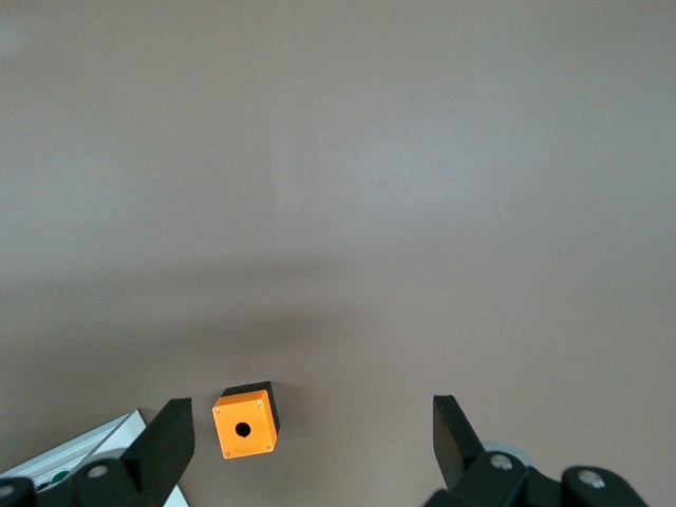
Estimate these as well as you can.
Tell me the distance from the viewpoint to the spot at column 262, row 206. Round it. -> 60 cm
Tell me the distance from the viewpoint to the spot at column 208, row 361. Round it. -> 62 cm
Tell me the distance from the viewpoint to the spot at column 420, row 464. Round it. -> 64 cm
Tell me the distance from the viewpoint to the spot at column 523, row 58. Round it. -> 56 cm
